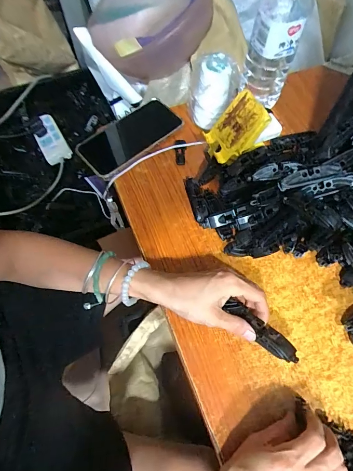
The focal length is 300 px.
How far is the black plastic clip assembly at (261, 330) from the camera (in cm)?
33.3
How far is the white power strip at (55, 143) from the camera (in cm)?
90.9
